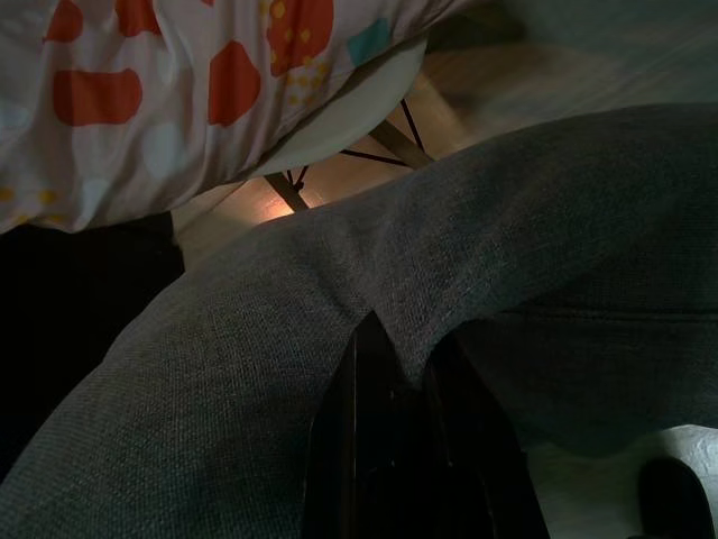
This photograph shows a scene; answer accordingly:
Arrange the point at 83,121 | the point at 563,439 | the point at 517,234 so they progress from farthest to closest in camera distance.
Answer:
the point at 83,121 → the point at 563,439 → the point at 517,234

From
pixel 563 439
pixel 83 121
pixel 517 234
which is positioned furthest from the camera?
pixel 83 121

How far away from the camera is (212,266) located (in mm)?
141

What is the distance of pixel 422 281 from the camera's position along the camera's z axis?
88 millimetres

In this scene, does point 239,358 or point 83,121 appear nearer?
point 239,358

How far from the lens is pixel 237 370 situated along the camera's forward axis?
95 mm

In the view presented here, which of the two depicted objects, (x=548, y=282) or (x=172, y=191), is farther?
(x=172, y=191)

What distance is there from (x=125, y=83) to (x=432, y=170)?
353mm

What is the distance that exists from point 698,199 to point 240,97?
13.78 inches

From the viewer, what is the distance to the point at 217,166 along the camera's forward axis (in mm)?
407

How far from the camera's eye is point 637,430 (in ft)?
0.433

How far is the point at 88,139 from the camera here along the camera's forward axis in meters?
0.371

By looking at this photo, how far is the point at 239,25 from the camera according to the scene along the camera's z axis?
36.0 centimetres

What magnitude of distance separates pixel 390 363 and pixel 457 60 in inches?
38.15

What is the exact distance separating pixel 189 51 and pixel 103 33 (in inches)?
2.98

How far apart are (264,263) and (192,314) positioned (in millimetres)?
24

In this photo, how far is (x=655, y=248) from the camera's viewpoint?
0.342 feet

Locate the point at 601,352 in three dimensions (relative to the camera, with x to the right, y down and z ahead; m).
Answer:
(0.062, 0.023, 0.118)

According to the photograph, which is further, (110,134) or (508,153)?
(110,134)

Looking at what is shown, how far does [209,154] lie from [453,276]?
0.357 metres

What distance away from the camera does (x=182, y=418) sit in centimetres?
8.6

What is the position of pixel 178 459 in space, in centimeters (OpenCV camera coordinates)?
(-3.3, 3.5, 8.2)

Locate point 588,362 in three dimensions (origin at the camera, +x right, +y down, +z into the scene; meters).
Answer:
(0.060, 0.026, 0.120)
